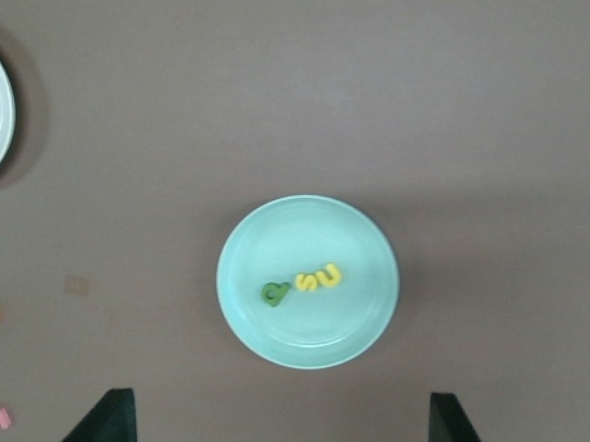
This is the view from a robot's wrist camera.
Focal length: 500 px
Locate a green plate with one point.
(304,234)
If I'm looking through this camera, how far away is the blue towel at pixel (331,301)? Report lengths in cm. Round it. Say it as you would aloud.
Not visible.
